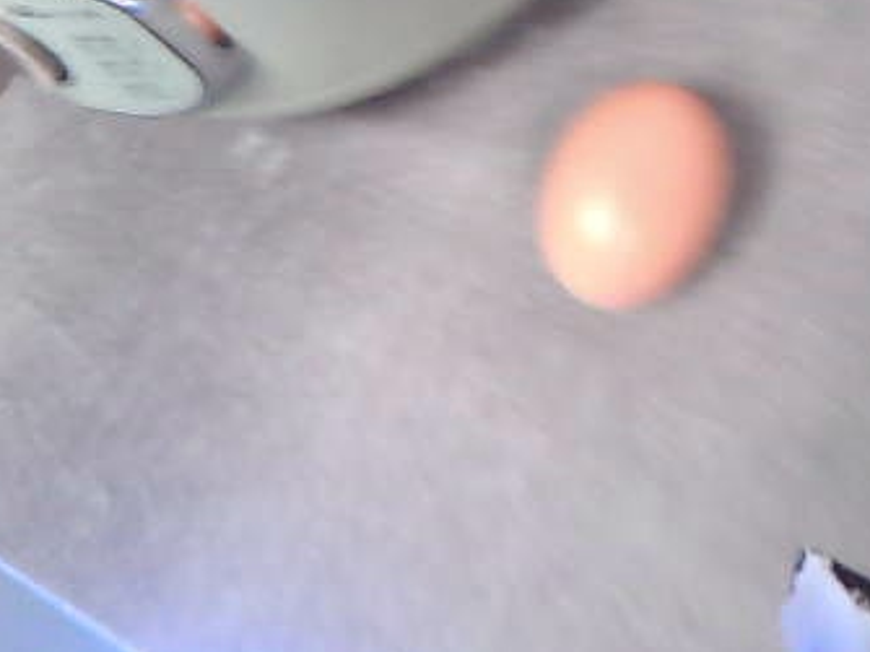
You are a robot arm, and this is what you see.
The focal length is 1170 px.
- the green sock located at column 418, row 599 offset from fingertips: not in frame
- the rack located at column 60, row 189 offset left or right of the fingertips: not in view
- pixel of the egg: column 637, row 193
